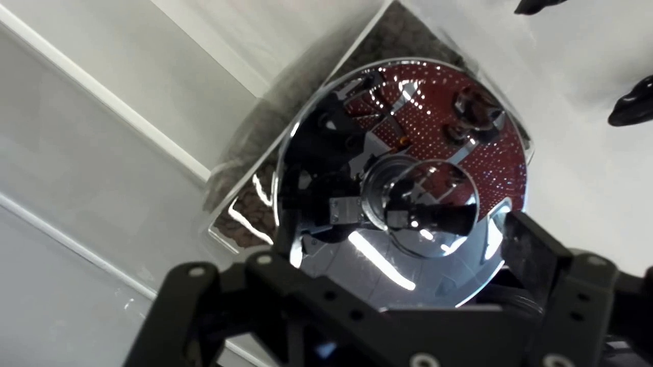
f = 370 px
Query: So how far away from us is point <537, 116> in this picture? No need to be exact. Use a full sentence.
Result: The camera depth at point <537, 116> is 292 mm.
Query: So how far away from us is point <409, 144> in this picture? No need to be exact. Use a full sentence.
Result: The camera depth at point <409, 144> is 177 mm.
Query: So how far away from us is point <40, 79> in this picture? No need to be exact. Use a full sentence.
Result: The camera depth at point <40, 79> is 272 mm.
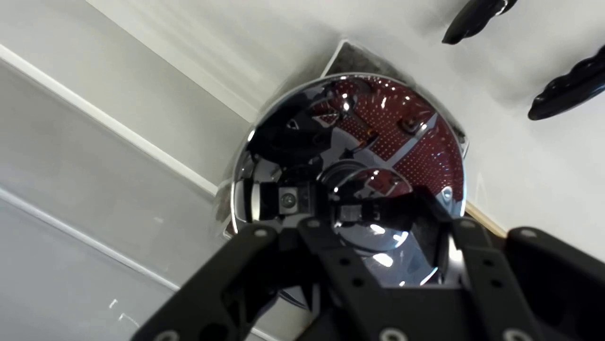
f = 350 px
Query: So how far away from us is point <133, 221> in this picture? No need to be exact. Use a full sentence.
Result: The camera depth at point <133, 221> is 318 mm.
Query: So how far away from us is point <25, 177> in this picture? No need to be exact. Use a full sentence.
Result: The camera depth at point <25, 177> is 286 mm.
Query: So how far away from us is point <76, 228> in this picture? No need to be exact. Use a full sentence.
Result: The camera depth at point <76, 228> is 292 mm.
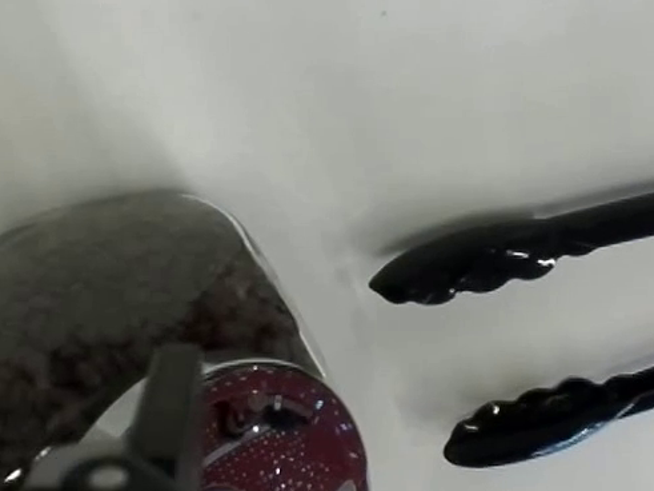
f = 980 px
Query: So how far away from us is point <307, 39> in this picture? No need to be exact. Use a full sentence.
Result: The camera depth at point <307, 39> is 379 mm.
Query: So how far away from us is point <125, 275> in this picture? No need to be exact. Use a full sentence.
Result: The camera depth at point <125, 275> is 340 mm.
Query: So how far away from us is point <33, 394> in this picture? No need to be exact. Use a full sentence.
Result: The camera depth at point <33, 394> is 305 mm.
